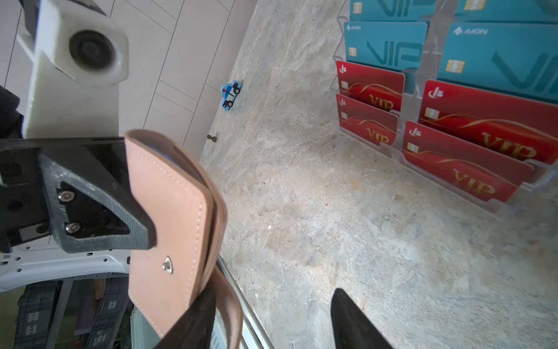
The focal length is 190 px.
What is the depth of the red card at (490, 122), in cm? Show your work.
True size: about 3.8 cm
Edges: (486, 147), (497, 93)
Apparent size = sqrt((497 - 486)^2 + (147 - 93)^2) = 55 px
Depth = focal length * true size / apparent size = 190 * 3.8 / 55 = 13.1 cm
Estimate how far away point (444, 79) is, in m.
0.158
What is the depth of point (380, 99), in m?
0.208
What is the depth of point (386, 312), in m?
0.205
